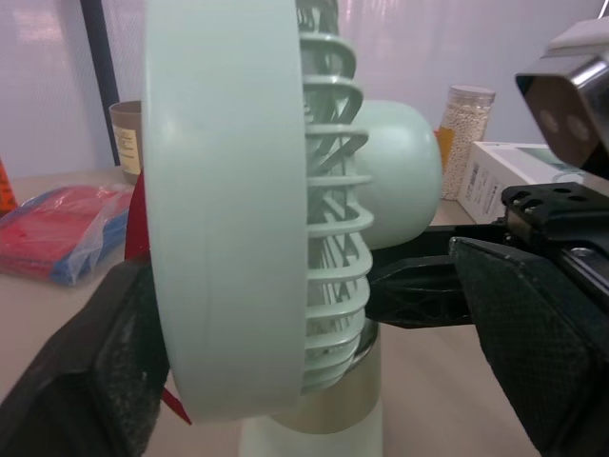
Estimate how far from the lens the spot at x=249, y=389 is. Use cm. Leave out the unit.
6.6

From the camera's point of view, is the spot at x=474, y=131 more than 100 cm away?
Nope

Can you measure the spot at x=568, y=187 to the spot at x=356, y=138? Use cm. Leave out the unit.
10.2

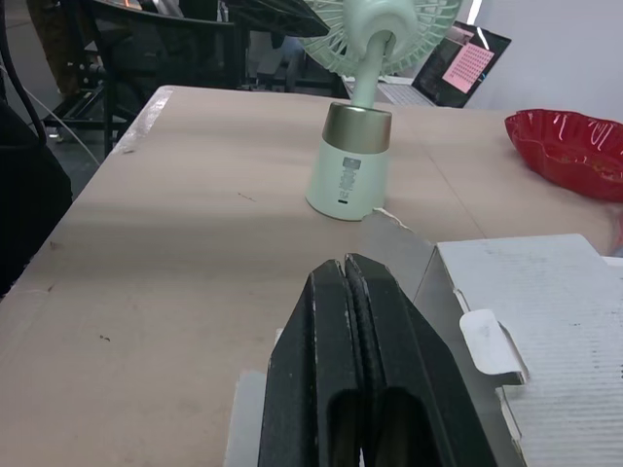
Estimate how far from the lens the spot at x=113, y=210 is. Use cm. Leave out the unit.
33.7

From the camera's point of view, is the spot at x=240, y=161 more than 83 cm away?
Nope

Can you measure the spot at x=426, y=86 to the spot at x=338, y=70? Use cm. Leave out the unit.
86.3

